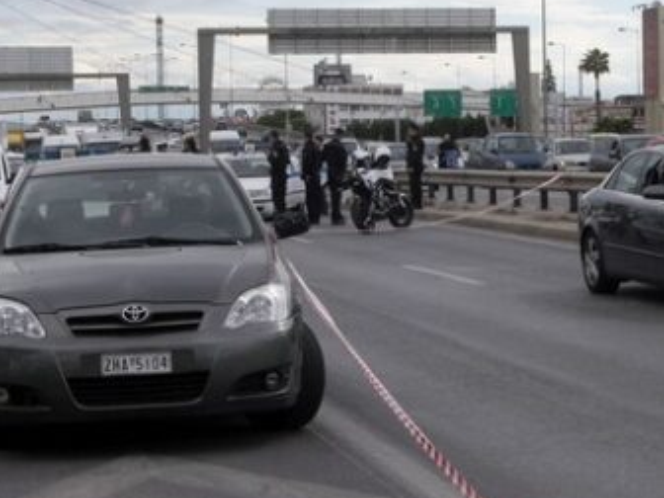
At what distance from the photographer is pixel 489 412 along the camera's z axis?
1013 centimetres

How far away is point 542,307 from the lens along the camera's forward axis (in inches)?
638

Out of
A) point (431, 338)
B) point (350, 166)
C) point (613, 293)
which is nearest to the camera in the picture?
point (431, 338)

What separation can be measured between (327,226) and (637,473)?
2687 cm

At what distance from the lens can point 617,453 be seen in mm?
8647

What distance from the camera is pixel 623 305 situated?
1610cm

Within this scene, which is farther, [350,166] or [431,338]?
[350,166]

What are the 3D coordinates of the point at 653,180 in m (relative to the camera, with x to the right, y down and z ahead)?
(3.00, -0.64, 16.23)

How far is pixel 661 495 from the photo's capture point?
7.61m

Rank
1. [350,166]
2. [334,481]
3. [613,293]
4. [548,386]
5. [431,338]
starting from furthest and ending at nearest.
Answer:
1. [350,166]
2. [613,293]
3. [431,338]
4. [548,386]
5. [334,481]

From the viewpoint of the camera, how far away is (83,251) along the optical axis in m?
9.65

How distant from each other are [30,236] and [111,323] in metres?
1.35

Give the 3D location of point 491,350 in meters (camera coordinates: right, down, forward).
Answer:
(1.18, 0.76, 12.99)

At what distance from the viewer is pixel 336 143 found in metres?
34.0

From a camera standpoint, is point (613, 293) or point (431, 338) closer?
point (431, 338)

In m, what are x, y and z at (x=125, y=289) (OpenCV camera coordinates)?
(-1.03, 0.20, 8.85)

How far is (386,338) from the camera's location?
46.0 feet

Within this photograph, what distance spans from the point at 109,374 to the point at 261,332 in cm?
78

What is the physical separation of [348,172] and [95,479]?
2537 centimetres

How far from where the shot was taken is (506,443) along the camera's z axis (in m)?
9.06

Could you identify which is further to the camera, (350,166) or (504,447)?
(350,166)

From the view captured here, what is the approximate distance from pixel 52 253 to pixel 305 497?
2575 millimetres

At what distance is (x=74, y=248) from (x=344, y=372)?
2.82 meters
